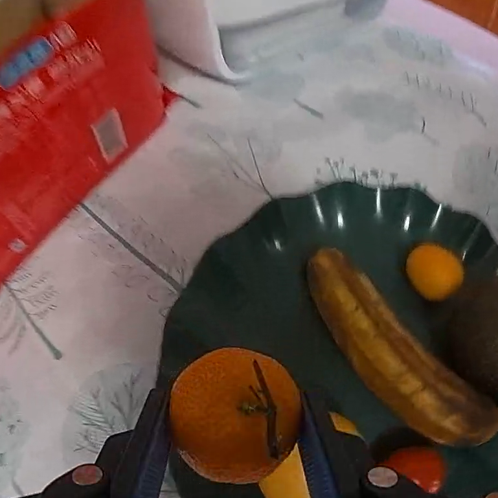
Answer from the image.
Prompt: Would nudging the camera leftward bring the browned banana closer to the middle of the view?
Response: no

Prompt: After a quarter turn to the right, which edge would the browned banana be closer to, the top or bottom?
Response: bottom

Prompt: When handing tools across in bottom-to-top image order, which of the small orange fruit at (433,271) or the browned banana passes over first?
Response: the browned banana

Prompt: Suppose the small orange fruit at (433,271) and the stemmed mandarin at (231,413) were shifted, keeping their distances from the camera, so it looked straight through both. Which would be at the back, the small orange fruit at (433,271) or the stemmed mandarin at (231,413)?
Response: the small orange fruit

